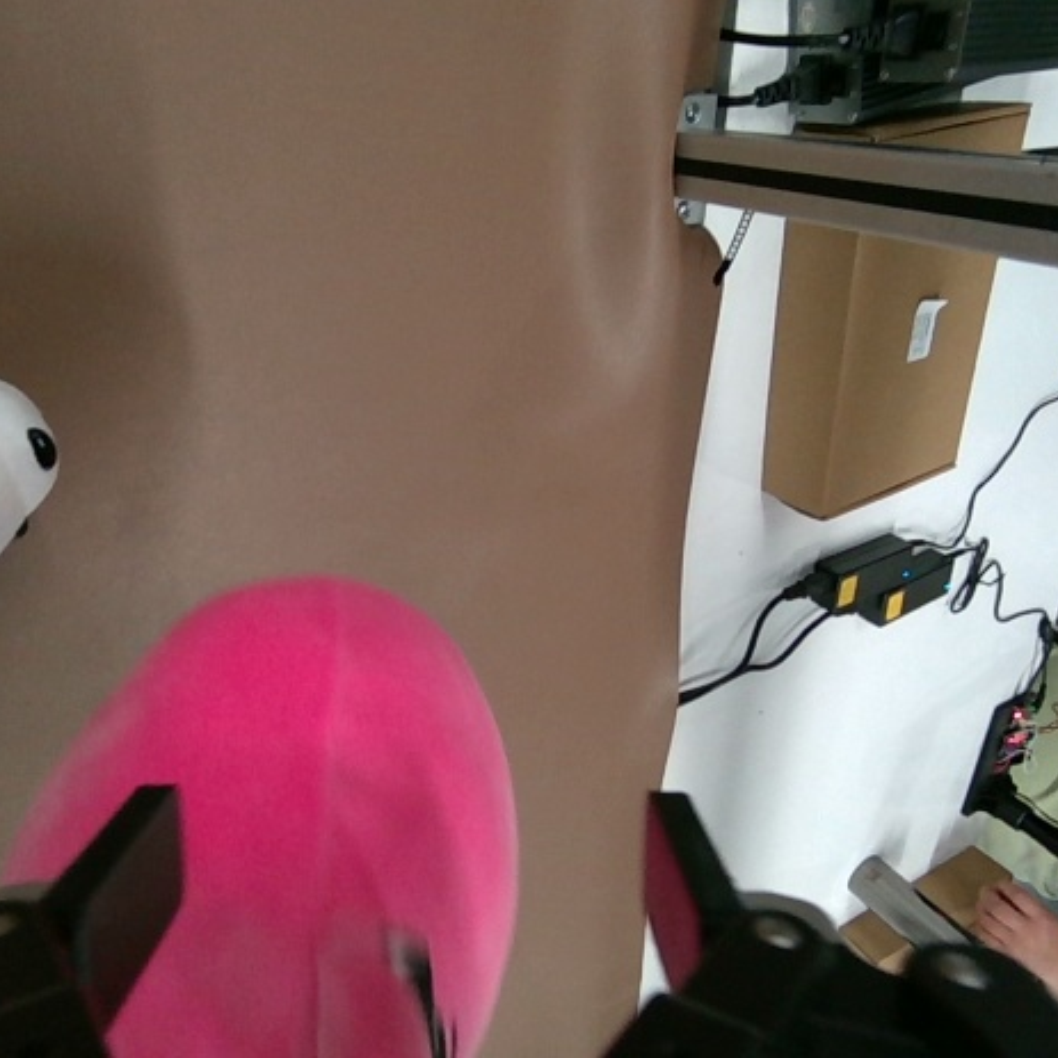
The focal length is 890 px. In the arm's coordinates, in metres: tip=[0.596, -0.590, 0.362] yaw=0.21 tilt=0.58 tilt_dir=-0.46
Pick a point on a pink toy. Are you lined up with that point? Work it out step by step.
Pink toy: at (318, 725)
Where the gripper would land: (353, 753)
Offset right in the picture ~ -0.004 m
Offset up in the picture ~ 0.004 m
Picture right, in the arm's axes = (cos(yaw), sin(yaw)) = (cos(0.21), sin(0.21)) = (0.978, 0.208)
Picture up, in the arm's axes = (-sin(yaw), cos(yaw)) = (-0.208, 0.978)
Move = offset right * picture right + offset up * picture up = -0.004 * (0.978, 0.208) + 0.004 * (-0.208, 0.978) = (-0.005, 0.003) m
New position = tip + move = (0.596, -0.590) + (-0.005, 0.003) = (0.591, -0.587) m
Length of the move = sqrt((-0.005)**2 + 0.003**2) = 0.006 m
Lined up (within 0.02 m)? 0.006 < 0.02, so yes
